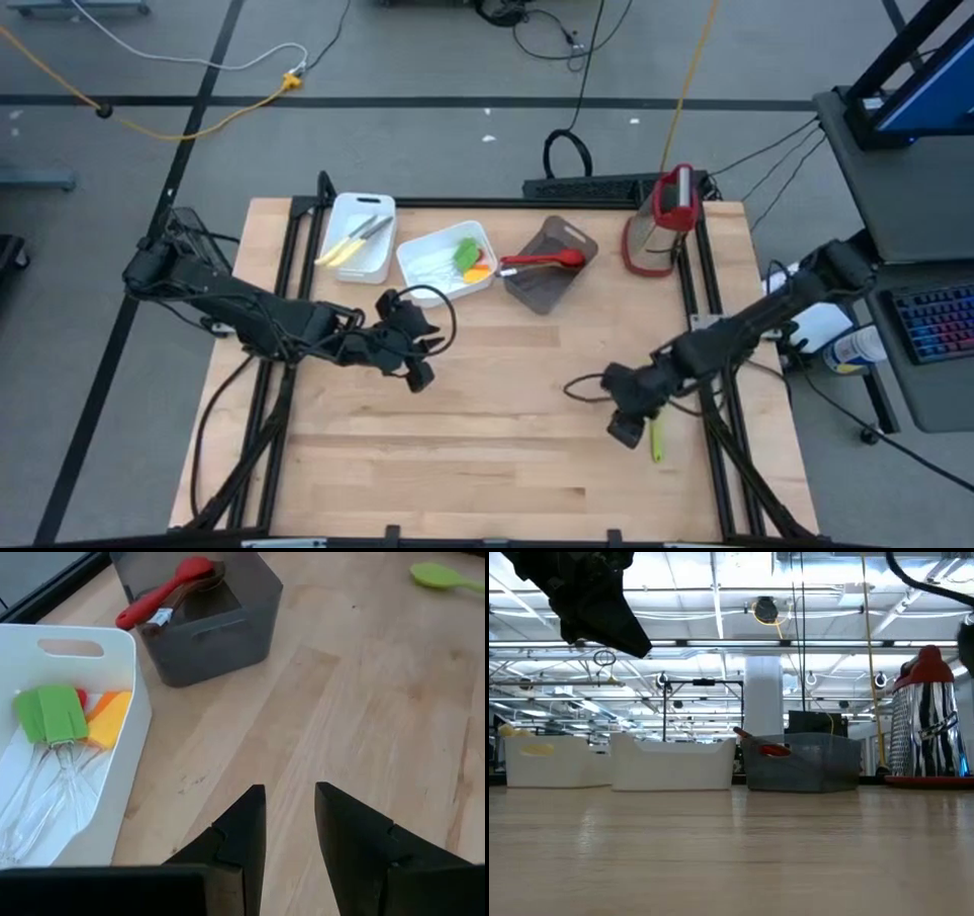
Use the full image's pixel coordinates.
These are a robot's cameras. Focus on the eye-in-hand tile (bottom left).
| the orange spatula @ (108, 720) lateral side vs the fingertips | left |
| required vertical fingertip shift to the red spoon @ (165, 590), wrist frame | 8.3 centimeters up |
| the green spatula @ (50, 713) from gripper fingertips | 26.0 centimeters |
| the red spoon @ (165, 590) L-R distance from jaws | 10.1 centimeters left |
